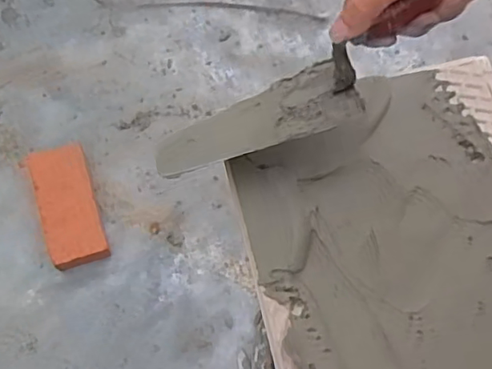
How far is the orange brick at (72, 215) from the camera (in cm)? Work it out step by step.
Opposite edges: (50, 148), (80, 264)
Actual size ≈ 18.7 cm
Size in pixels = √((80 − 50)² + (264 − 148)²) = 120 px
Focal length ≈ 550 px
Depth = focal length × actual size ÷ size in pixels = 550 × 18.7 ÷ 120 = 85.7 cm
